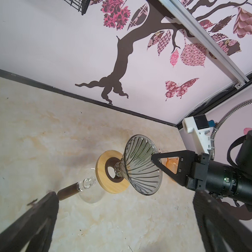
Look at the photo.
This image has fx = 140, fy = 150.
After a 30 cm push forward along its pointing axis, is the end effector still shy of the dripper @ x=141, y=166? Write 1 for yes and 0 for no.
0

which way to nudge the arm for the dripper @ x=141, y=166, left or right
Right.

